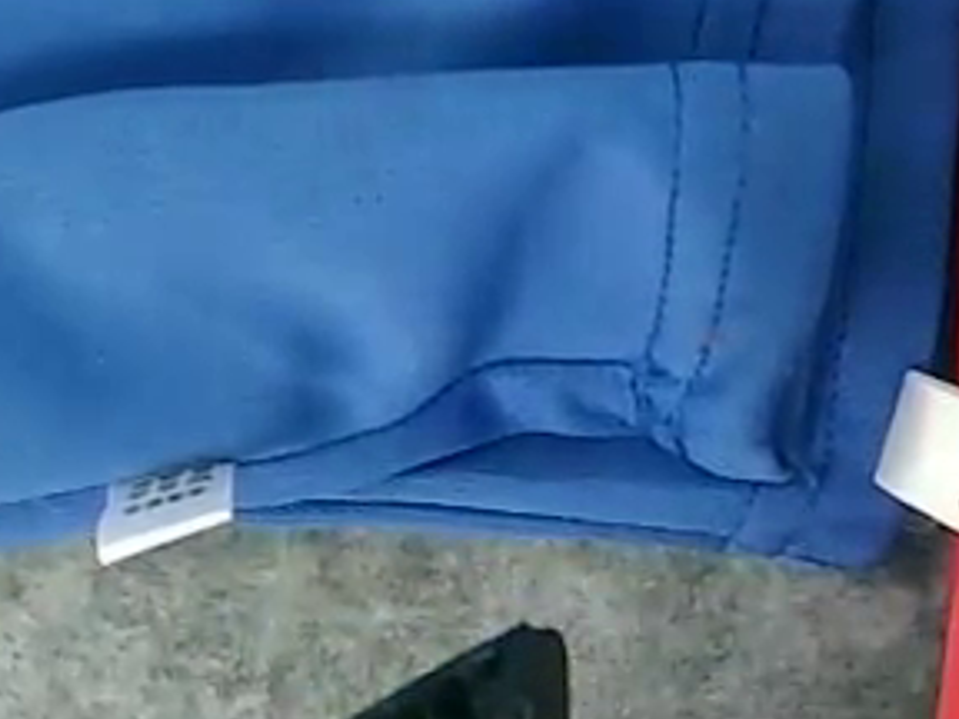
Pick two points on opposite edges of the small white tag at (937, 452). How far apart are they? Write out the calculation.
Real size ≈ 1.5 cm
Edge pixels: (920, 510), (958, 386)
Size in the image = √((958 − 920)² + (510 − 386)²) = 130 px
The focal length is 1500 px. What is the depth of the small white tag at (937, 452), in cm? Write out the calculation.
Distance from the camera = focal length × real size / size in the image = 1500 × 1.5 / 130 = 17.3 cm
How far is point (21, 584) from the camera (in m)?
0.19
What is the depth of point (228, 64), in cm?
16.9
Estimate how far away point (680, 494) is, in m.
0.18
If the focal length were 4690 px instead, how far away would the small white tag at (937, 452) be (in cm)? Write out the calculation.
Distance from the camera = focal length × real size / size in the image = 4690 × 1.5 / 130 = 54.1 cm
